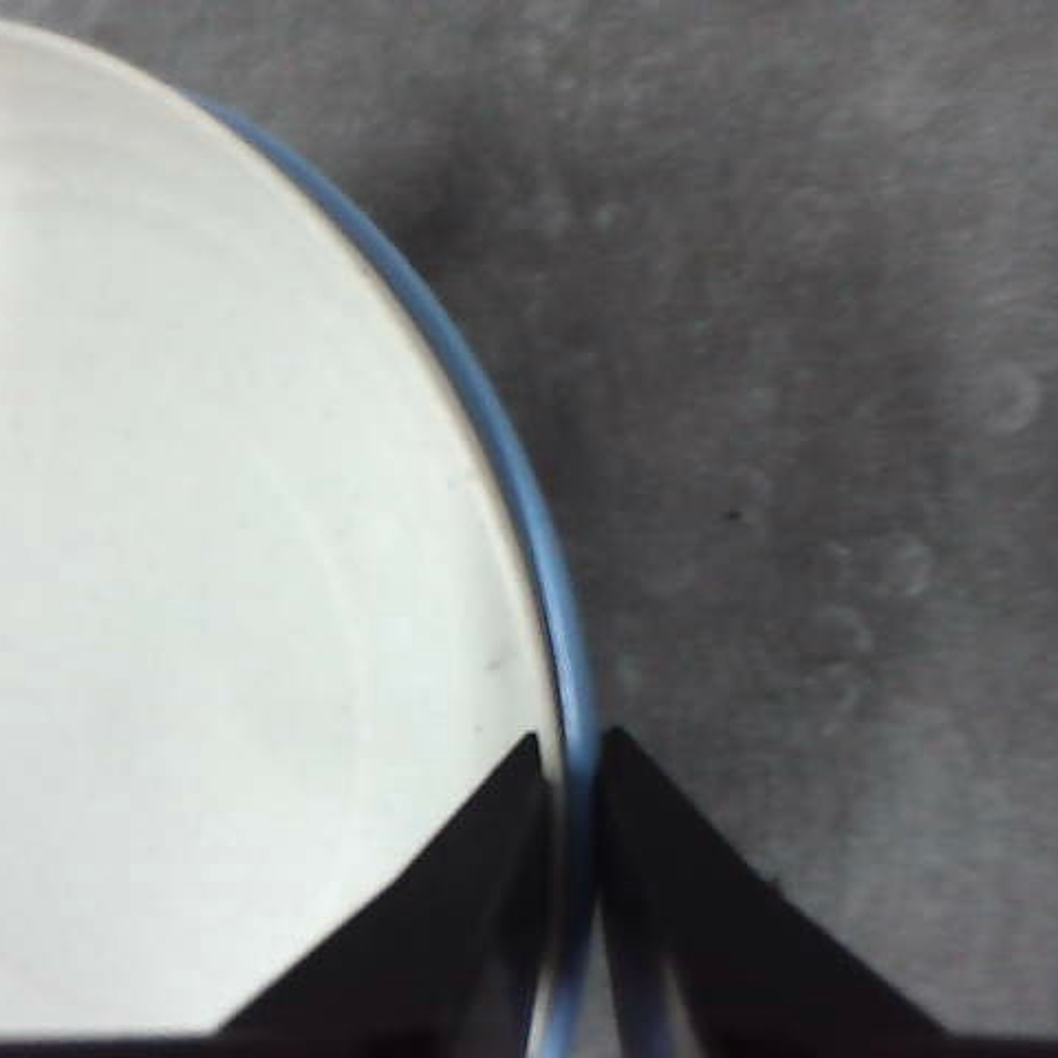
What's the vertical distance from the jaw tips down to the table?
4.2 inches.

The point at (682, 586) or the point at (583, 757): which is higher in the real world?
The point at (583, 757).

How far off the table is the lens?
8.9 inches.

